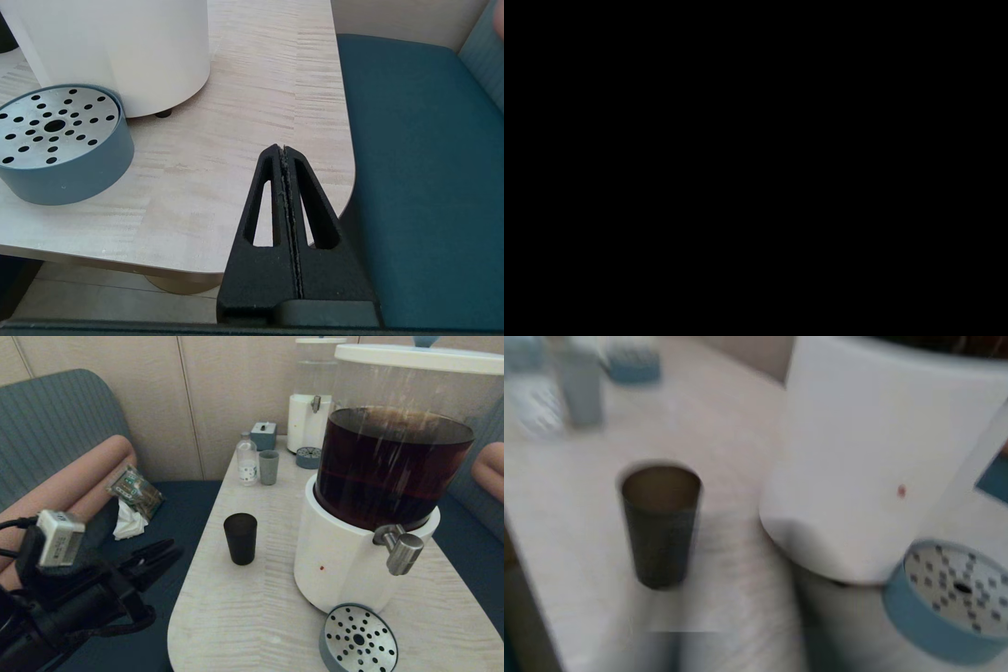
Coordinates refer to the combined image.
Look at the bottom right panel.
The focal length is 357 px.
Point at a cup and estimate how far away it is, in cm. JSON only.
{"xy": [660, 525], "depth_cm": 30.9}
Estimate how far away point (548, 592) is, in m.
0.370
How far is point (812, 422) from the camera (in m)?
0.321
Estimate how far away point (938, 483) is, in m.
0.303
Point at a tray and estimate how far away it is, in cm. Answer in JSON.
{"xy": [961, 598], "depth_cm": 34.5}
